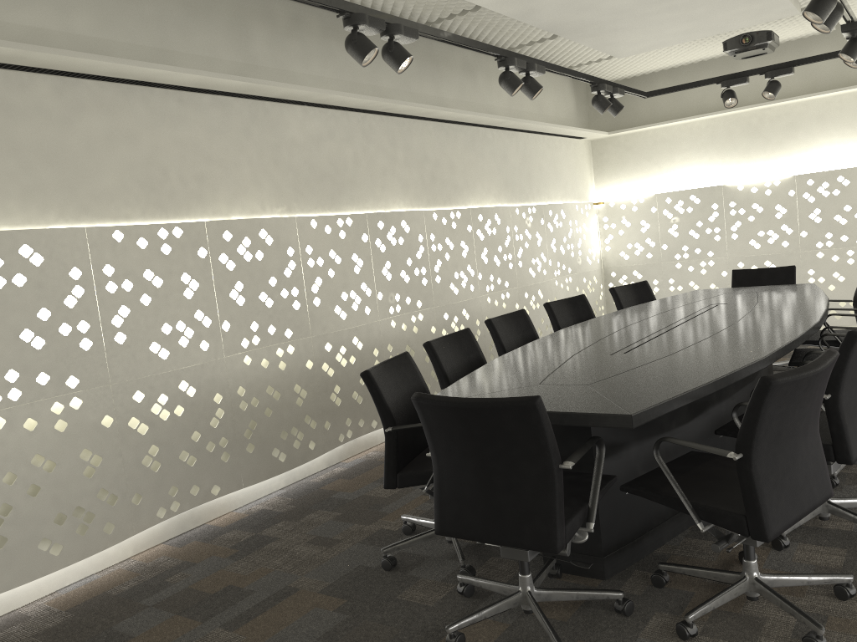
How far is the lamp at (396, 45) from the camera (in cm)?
300.0
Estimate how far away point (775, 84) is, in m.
4.89
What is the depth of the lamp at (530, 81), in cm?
395.5
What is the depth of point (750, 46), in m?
5.21
